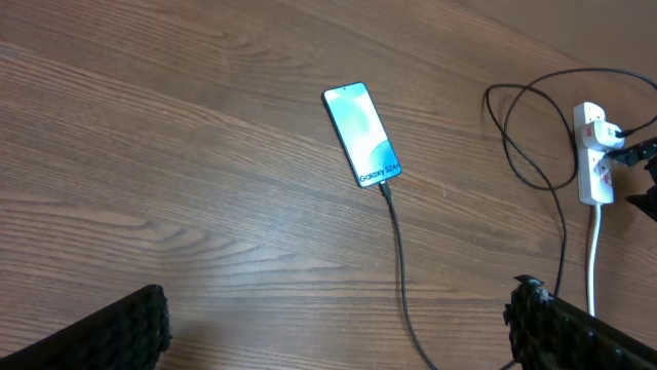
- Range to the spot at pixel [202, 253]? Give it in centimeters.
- approx. 40.6 centimeters
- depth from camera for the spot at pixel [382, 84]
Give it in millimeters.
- approx. 544 millimeters
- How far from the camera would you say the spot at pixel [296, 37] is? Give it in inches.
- approx. 20.2 inches
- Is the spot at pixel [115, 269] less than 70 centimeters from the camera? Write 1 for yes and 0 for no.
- 1
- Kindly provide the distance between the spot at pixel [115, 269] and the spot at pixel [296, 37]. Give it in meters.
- approx. 0.400 meters
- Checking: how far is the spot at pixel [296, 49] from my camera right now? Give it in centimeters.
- approx. 50.8 centimeters
